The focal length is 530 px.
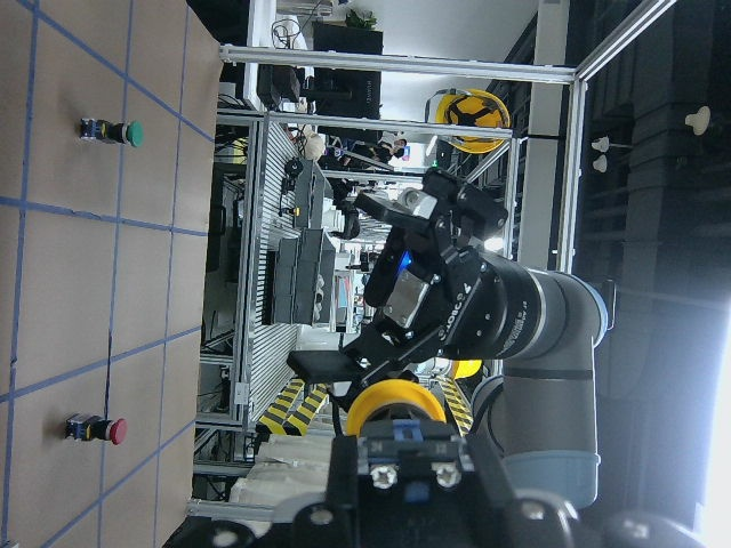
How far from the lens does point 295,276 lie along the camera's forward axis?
6.149 ft

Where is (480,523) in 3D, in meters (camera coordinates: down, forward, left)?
(0.061, 0.128, -0.027)

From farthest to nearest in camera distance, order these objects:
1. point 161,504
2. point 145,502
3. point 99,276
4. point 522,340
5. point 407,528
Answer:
point 161,504 → point 145,502 → point 99,276 → point 522,340 → point 407,528

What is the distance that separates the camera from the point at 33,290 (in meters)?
0.689

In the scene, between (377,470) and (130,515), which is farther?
(130,515)

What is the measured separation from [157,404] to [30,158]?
24.69 inches

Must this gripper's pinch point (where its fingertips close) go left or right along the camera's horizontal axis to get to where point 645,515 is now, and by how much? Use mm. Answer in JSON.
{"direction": "right", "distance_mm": 45}

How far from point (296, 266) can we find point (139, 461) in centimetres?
93.5

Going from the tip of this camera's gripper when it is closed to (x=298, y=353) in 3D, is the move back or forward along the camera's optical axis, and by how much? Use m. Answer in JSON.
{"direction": "forward", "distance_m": 0.223}

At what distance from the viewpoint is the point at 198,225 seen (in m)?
1.280

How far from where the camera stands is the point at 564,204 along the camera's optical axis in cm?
133.7

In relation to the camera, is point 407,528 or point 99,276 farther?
point 99,276

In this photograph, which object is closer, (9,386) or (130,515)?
(9,386)

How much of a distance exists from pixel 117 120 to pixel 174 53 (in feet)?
0.890

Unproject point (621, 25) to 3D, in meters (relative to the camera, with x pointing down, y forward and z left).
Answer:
(-0.516, 1.097, -0.524)

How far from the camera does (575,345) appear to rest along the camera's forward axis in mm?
409

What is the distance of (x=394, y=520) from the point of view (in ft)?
0.482

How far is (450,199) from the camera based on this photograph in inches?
11.53

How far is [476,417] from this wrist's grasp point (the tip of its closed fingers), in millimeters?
359

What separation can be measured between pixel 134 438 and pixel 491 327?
937mm

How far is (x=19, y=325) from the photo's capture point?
66.6cm

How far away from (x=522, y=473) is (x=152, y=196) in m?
0.862

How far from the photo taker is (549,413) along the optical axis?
41.2cm

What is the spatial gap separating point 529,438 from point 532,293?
14.3 cm

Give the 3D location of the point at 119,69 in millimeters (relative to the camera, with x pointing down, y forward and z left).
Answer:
(-330, 852, 406)

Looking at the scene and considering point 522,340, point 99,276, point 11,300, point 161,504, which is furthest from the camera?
point 161,504

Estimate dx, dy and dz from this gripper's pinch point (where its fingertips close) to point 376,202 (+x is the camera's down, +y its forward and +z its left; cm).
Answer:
(-10.1, 16.1, 0.8)
